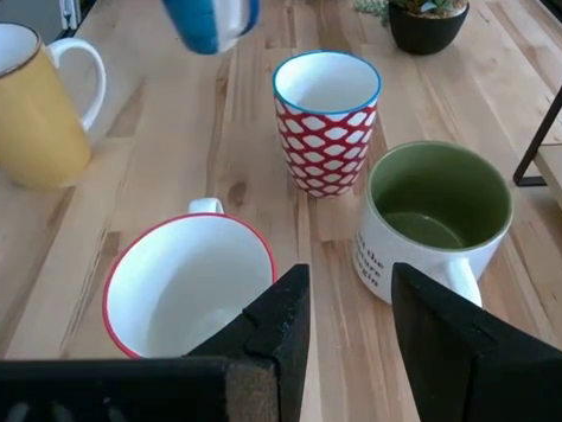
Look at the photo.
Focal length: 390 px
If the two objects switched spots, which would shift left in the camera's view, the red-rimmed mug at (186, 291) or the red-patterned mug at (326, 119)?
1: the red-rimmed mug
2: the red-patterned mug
2
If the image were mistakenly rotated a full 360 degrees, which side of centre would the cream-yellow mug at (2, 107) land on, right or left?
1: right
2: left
2
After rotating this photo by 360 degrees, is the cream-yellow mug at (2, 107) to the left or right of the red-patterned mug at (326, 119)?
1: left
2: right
1
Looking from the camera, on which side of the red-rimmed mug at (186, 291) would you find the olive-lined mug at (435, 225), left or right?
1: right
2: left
1
